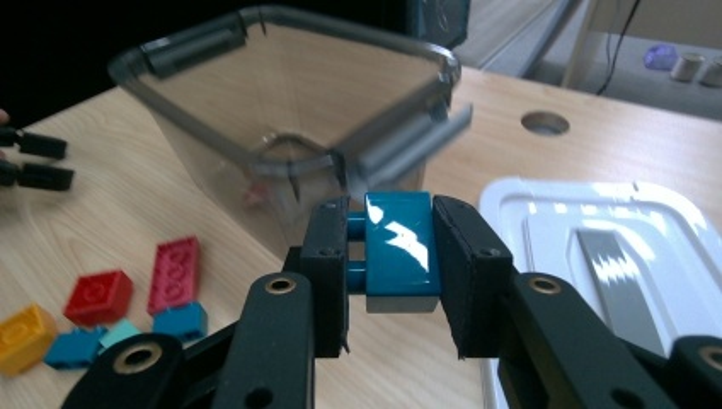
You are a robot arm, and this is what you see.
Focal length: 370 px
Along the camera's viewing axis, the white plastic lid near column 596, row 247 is 27.6 cm out.
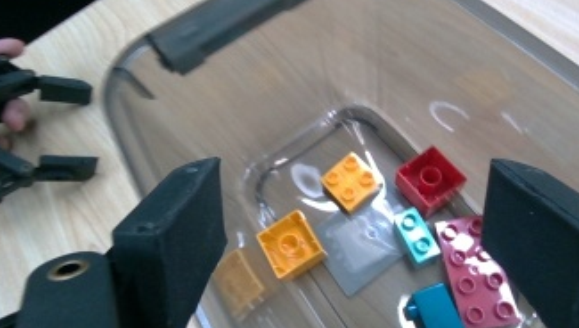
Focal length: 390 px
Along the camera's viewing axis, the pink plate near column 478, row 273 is 21.5 cm out.
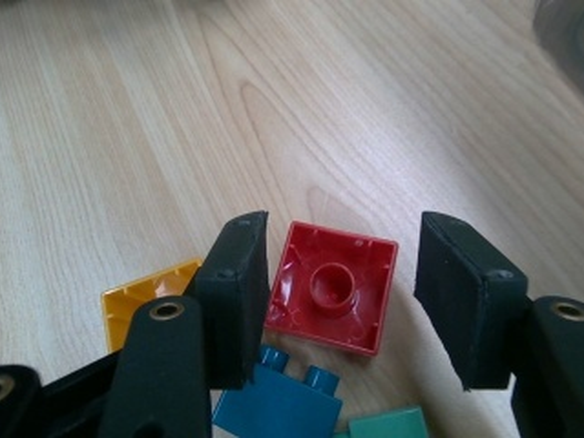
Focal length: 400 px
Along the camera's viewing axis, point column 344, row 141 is 15.2 cm out.
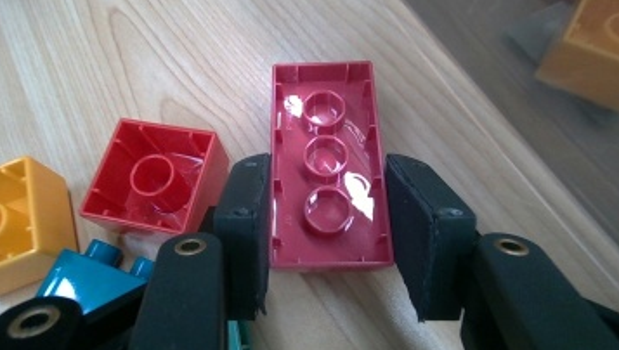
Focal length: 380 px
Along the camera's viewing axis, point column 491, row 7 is 15.4 cm out.
